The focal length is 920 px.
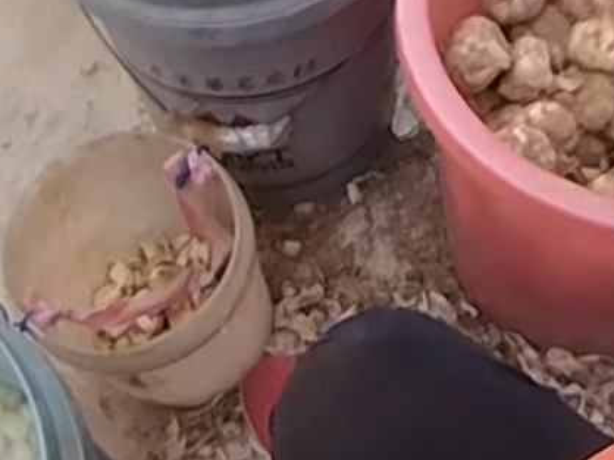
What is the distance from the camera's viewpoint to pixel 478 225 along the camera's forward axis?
0.735 meters

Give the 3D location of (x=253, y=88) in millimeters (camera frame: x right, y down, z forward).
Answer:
(-43, -113, 781)

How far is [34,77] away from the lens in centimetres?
110.4

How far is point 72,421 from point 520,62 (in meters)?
0.428

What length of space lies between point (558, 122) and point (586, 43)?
71mm

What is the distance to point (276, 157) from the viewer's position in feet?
2.922

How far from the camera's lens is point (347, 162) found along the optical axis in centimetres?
97.5

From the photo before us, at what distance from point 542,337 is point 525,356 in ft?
0.077

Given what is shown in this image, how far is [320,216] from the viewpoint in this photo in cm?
95.8

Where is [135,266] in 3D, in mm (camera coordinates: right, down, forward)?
(-168, 38, 924)

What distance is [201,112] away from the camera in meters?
0.823

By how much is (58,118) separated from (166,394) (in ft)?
1.255

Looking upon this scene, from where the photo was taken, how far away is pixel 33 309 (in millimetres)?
741

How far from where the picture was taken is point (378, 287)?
90.9 cm

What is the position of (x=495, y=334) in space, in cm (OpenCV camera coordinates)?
(17.8, 9.8, 85.8)

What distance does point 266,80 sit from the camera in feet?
2.544

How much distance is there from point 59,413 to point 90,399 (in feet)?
1.240

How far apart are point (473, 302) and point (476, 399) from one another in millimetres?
484
